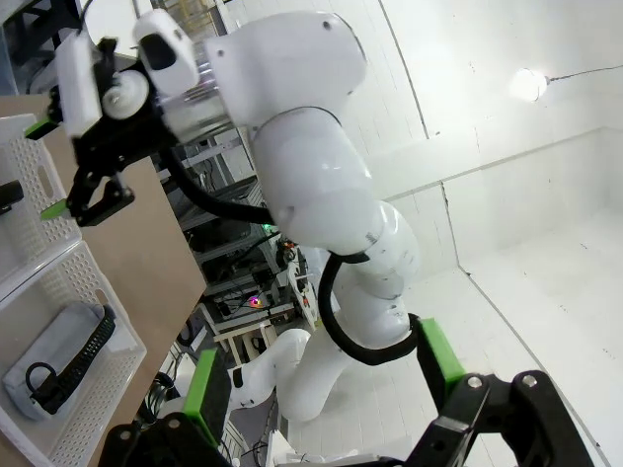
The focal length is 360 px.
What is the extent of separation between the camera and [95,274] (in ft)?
1.584

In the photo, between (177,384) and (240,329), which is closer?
(177,384)

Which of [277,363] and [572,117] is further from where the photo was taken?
[572,117]

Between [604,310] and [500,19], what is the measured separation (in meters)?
3.524

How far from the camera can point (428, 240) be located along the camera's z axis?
15.102 feet

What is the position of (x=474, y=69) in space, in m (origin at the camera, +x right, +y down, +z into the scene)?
(1.945, -1.967, 3.683)

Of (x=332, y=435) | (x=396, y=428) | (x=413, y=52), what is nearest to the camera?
(x=396, y=428)

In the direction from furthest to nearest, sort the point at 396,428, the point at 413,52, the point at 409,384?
1. the point at 413,52
2. the point at 409,384
3. the point at 396,428

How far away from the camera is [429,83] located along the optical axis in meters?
3.796

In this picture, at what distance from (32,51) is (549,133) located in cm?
529.8

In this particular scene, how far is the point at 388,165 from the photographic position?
4233 mm

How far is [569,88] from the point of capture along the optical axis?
3634 mm

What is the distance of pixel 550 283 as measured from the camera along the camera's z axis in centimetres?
353.4

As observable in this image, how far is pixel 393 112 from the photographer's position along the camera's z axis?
3963 millimetres

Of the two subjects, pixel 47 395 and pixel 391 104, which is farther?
pixel 391 104

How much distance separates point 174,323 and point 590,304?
3912mm

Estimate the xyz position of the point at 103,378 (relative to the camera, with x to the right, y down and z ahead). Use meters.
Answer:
(-0.332, 0.230, 0.471)

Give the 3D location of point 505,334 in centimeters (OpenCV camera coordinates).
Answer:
(199.9, 103.3, 323.6)

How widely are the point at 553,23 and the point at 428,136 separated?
2463 millimetres

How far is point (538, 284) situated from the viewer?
11.912ft

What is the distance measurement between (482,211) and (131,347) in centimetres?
468.6

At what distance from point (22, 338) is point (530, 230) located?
17.833 ft

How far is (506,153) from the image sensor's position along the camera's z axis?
4081 millimetres
